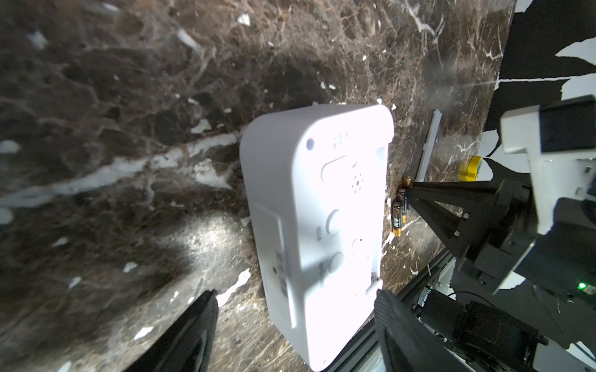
The in-plane displacement between the gripper axis and the white alarm amounts to one centimetre to the right and six centimetres up.
